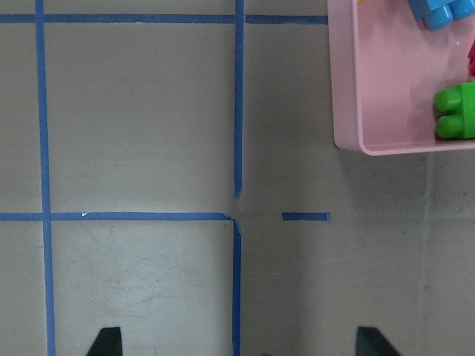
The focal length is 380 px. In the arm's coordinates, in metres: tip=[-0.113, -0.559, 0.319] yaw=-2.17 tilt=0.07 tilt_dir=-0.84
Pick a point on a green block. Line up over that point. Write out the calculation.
Green block: pixel (455, 100)
Spot straight below the gripper: (220, 228)
Offset right in the picture: about 0.271 m
Offset up in the picture: about 0.145 m
Picture right, in the arm's axes = (cos(yaw), sin(yaw)) = (cos(-2.17), sin(-2.17)) = (-0.564, -0.826)
Picture up, in the arm's axes = (-sin(yaw), cos(yaw)) = (0.826, -0.564)
Move = offset right * picture right + offset up * picture up = 0.271 * (-0.564, -0.826) + 0.145 * (0.826, -0.564) = (-0.033, -0.306) m
New position = tip + move = (-0.113, -0.559) + (-0.033, -0.306) = (-0.146, -0.865) m
Length of the move = sqrt((-0.033)^2 + (-0.306)^2) = 0.308 m
Lined up to begin with (within 0.02 m)? 0.308 >= 0.02, so no
